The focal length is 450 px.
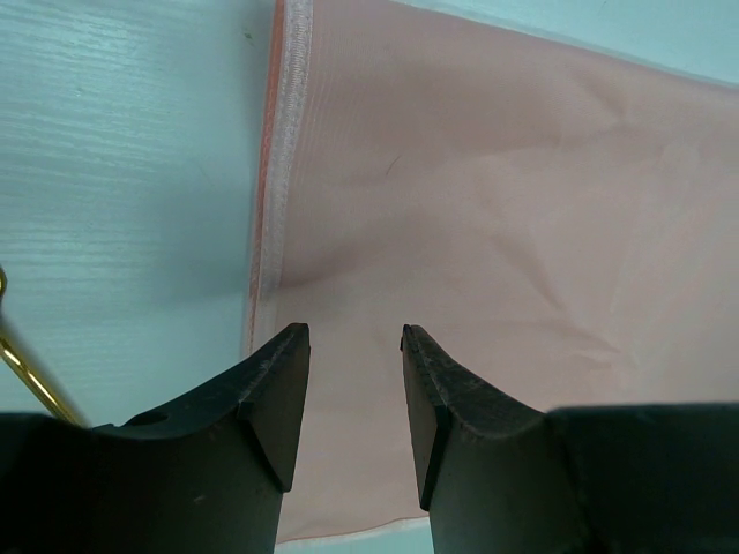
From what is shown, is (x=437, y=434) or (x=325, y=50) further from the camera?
(x=325, y=50)

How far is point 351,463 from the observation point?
21.4 centimetres

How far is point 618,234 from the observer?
205 mm

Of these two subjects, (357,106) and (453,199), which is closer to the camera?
(357,106)

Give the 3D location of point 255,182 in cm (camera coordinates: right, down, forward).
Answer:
(-3.9, -3.3, 15.0)

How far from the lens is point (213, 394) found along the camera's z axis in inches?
3.49

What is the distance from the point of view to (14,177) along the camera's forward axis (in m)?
0.13

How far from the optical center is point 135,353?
0.16 metres

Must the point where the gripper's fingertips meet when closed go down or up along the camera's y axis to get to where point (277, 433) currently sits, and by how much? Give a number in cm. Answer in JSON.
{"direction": "down", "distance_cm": 1.8}

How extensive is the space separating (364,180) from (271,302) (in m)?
0.06

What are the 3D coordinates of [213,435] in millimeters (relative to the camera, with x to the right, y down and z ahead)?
(-23, 22, 65)

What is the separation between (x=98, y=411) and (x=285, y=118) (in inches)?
4.99

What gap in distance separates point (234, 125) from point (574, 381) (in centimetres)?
20.4

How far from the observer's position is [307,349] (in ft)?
0.49

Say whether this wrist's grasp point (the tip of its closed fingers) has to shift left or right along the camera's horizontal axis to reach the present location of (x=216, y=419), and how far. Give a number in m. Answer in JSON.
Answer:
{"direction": "left", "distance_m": 0.019}

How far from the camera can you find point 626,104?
0.18m

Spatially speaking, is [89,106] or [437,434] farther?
[89,106]

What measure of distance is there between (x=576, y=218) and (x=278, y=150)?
128 millimetres

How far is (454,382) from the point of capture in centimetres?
9.3

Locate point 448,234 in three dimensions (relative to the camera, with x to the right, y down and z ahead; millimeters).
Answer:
(30, -19, 179)

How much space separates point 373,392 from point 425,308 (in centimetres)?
4.5

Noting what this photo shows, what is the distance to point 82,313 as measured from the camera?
151 millimetres

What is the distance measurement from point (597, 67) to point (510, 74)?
1.47 inches

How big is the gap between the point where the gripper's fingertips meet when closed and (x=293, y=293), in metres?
0.03

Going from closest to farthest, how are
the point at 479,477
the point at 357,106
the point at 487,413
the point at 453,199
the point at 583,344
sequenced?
the point at 479,477
the point at 487,413
the point at 357,106
the point at 453,199
the point at 583,344

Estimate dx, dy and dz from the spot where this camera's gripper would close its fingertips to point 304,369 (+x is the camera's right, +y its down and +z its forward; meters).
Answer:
(-0.016, 0.011, -0.008)

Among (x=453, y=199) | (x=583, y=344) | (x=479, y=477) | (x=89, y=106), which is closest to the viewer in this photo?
(x=479, y=477)
